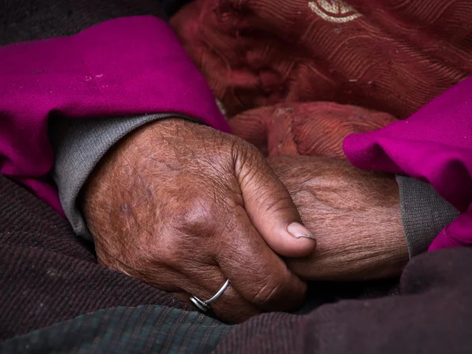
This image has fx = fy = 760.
The maximum extent of the silver ring is roughly 2 centimeters.
In this image, the depth of the silver ring is roughly 39 centimeters.
